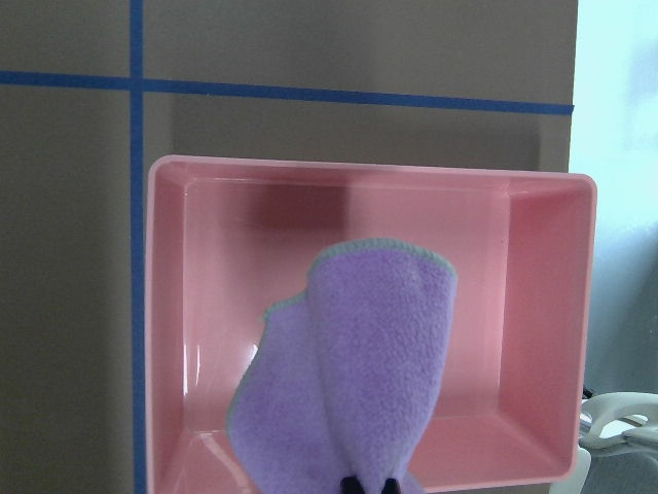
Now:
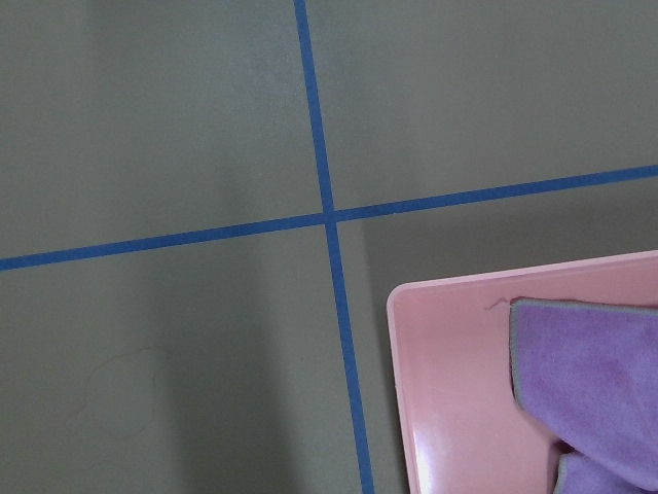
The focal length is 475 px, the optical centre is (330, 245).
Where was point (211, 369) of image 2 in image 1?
out of view
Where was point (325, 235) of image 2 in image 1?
[129, 102]
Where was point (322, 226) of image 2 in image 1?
[126, 93]
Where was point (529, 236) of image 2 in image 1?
[338, 144]
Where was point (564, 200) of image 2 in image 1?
[378, 115]
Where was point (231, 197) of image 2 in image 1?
[24, 38]
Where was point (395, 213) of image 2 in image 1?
[208, 94]
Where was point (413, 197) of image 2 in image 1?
[230, 81]
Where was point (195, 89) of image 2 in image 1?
out of view
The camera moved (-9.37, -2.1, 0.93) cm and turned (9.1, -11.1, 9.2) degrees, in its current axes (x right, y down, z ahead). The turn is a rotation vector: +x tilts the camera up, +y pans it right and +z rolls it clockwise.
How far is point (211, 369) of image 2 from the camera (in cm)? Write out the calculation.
Same point in image 1: out of view, so can't triangulate
Depth ≈ 40.8 cm
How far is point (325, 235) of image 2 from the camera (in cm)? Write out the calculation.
Same point in image 1: (129, 102)
Lens distortion: small
Corrected for the turn = (129, 102) rotated by (-9.1, 11.1, -9.2) degrees = (222, 211)
Shift in x = 222 - 325 = -103 px
Pixels from centre = 222 - 330 = -108 px
Depth = (focal length × move right - pixels from centre × move ahead) / shift = (475 × (-9.37) - (-108) × 0.93) / (-103) = (-4450.75 - (-100.44)) / (-103) = -4350.31 / (-103) = 42.2 cm
